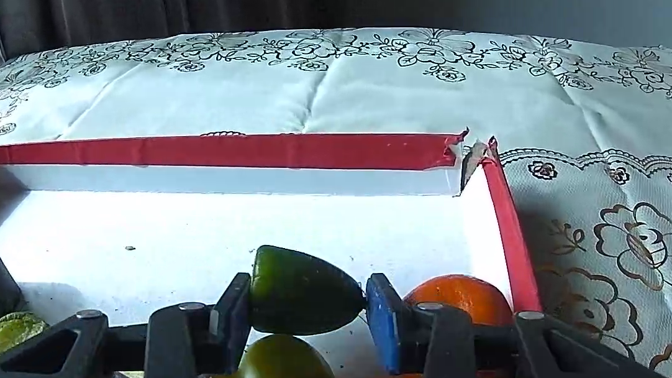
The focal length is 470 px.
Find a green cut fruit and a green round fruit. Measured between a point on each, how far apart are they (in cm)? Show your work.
Green cut fruit: at (302, 296), depth ≈ 12.5 cm
Green round fruit: at (16, 327), depth ≈ 14.3 cm
Difference in the image plane ≈ 11.1 cm
Depth difference = 14.3 - 12.5 = 1.8 cm
Straight-line distance = √(difference in the image plane² + depth difference²) = √(11.1² + 1.8²) = 11.2 cm
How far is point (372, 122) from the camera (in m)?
0.318
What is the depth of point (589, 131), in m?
0.289
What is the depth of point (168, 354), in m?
0.075
